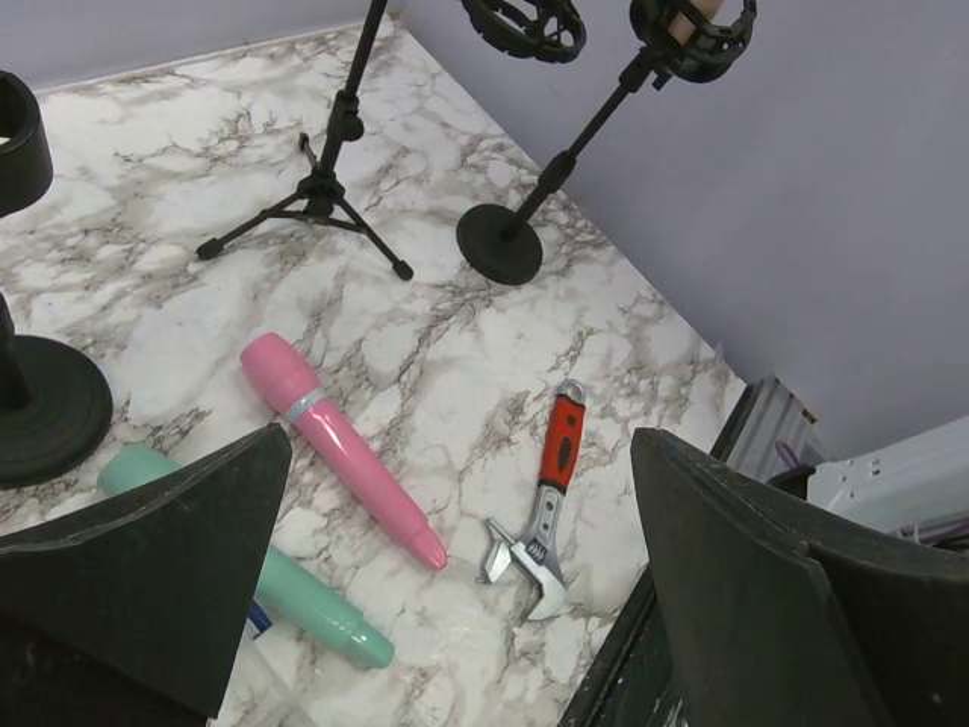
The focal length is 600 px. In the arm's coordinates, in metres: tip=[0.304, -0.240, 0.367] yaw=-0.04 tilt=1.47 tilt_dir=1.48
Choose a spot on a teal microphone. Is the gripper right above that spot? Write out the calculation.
Teal microphone: at (288, 589)
Spot straight below the gripper: (261, 643)
Offset right in the image ≈ 0.008 m
Offset up in the image ≈ 0.030 m
Image right, in the arm's axes = (cos(yaw), sin(yaw)) = (cos(-0.04), sin(-0.04)) = (0.999, -0.040)
Image up, in the arm's axes = (-sin(yaw), cos(yaw)) = (0.040, 0.999)
Move = offset right × image right + offset up × image up = 0.008 × (0.999, -0.040) + 0.030 × (0.040, 0.999) = (0.009, 0.030) m
Target = tip + move = (0.304, -0.240) + (0.009, 0.030) = (0.313, -0.210) m
Distance to move = √(0.009² + 0.030²) = 0.031 m
Lined up (within 0.02 m)? 0.031 ≥ 0.02, so no
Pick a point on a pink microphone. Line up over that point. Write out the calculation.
Pink microphone: at (280, 374)
Spot straight below the gripper: (261, 643)
Offset right in the image ≈ -0.028 m (as if seen from straight overhead; perspective puts the point's pixel right of the landing spot)
Offset up in the image ≈ 0.185 m
Image right, in the arm's axes = (cos(yaw), sin(yaw)) = (cos(-0.04), sin(-0.04)) = (0.999, -0.040)
Image up, in the arm's axes = (-sin(yaw), cos(yaw)) = (0.040, 0.999)
Move = offset right × image right + offset up × image up = -0.028 × (0.999, -0.040) + 0.185 × (0.040, 0.999) = (-0.021, 0.186) m
Target = tip + move = (0.304, -0.240) + (-0.021, 0.186) = (0.283, -0.054) m
Distance to move = √((-0.021)² + 0.186²) = 0.187 m
Lined up before the move (within 0.02 m)? 0.187 ≥ 0.02, so no
